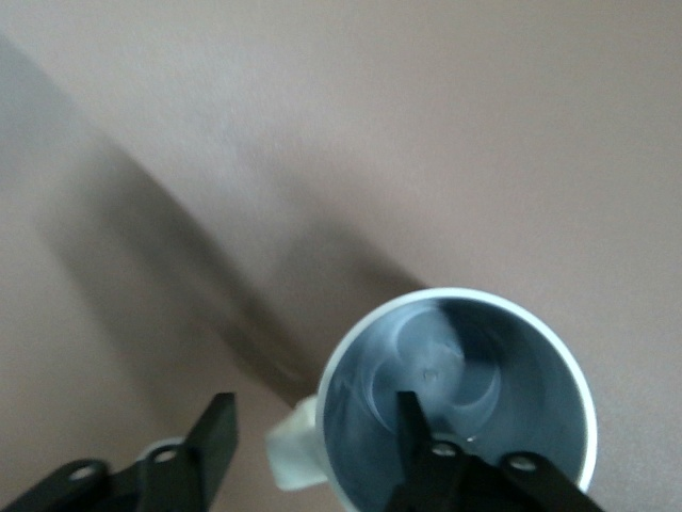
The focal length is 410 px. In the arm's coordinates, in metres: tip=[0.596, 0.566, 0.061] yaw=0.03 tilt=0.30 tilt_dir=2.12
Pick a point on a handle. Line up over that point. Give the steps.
Handle: pixel (291, 449)
Spot straight below the gripper: (337, 385)
Error right in the picture ~ -0.018 m
Error up in the picture ~ -0.025 m
Picture right, in the arm's axes = (cos(yaw), sin(yaw)) = (cos(0.03), sin(0.03)) = (1.000, 0.030)
Picture up, in the arm's axes = (-sin(yaw), cos(yaw)) = (-0.030, 1.000)
Move = error right * picture right + error up * picture up = -0.018 * (1.000, 0.030) + (-0.025) * (-0.030, 1.000) = (-0.017, -0.026) m
Target = tip + move = (0.596, 0.566) + (-0.017, -0.026) = (0.579, 0.540) m
Length of the move = sqrt((-0.017)**2 + (-0.026)**2) = 0.031 m
Already lined up (within 0.02 m)? 0.031 >= 0.02, so no
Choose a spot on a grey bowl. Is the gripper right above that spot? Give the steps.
Grey bowl: pixel (458, 374)
Spot straight below the gripper: (337, 385)
Error right in the picture ~ 0.061 m
Error up in the picture ~ 0.007 m
Picture right, in the arm's axes = (cos(yaw), sin(yaw)) = (cos(0.03), sin(0.03)) = (1.000, 0.030)
Picture up, in the arm's axes = (-sin(yaw), cos(yaw)) = (-0.030, 1.000)
Move = error right * picture right + error up * picture up = 0.061 * (1.000, 0.030) + 0.007 * (-0.030, 1.000) = (0.061, 0.009) m
Target = tip + move = (0.596, 0.566) + (0.061, 0.009) = (0.657, 0.575) m
Length of the move = sqrt(0.061**2 + 0.009**2) = 0.062 m
Lined up (within 0.02 m)? 0.062 >= 0.02, so no
